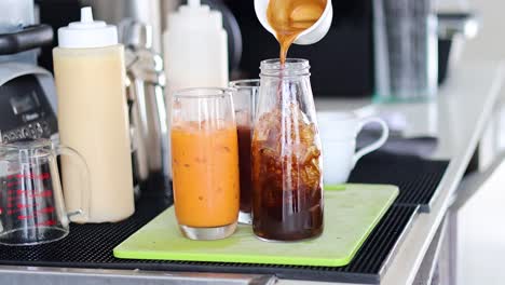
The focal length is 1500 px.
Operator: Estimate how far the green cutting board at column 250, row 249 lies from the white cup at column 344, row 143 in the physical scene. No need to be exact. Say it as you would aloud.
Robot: one foot
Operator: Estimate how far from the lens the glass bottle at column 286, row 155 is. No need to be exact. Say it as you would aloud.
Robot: five feet
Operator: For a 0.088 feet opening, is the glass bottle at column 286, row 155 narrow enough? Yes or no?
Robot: no
